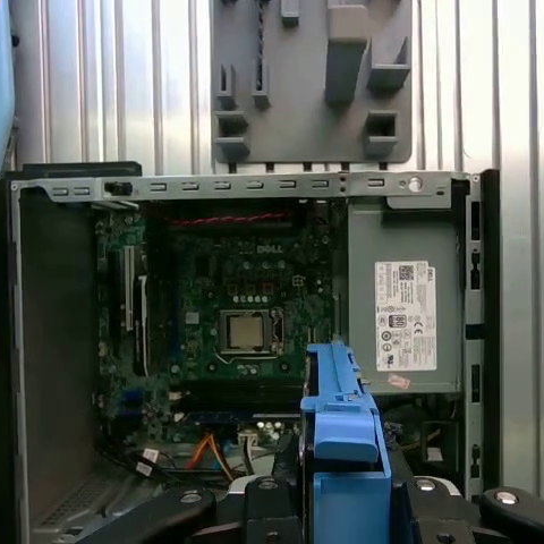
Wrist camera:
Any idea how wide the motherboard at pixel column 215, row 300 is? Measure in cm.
24.5 cm.

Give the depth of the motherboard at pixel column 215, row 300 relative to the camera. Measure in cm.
46.0 cm.

